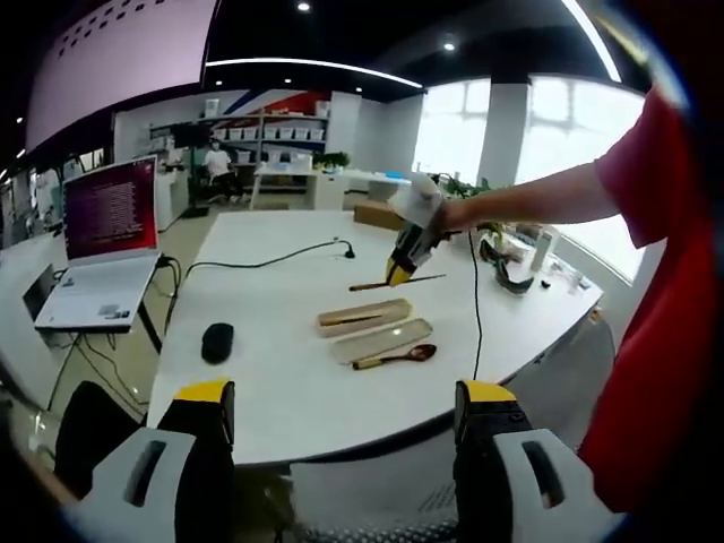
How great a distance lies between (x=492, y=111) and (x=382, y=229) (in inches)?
115.15

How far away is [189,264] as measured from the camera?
211.2cm

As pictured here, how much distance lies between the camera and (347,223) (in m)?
1.172

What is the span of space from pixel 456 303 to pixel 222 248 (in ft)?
2.645

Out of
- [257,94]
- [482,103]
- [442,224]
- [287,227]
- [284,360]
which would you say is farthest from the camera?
[257,94]

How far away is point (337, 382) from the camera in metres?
0.389

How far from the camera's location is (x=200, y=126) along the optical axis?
9.327ft

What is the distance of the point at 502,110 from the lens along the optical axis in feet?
7.087

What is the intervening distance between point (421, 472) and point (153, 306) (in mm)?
2264

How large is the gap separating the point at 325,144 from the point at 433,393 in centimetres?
600.7

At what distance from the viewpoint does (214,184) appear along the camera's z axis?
3.845 metres

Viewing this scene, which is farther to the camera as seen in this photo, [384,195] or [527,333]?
[384,195]

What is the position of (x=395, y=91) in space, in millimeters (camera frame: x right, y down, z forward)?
(989, -4444, 4523)

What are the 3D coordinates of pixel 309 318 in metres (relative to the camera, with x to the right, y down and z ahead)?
(-0.102, 0.099, 0.528)

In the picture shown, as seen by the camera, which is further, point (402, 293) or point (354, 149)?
point (354, 149)

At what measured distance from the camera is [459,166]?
3336 mm

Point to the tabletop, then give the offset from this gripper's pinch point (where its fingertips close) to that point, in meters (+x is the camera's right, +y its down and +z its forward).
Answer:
(260, 304), offset (-0.223, 0.023, 0.419)

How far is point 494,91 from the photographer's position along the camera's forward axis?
216.5cm
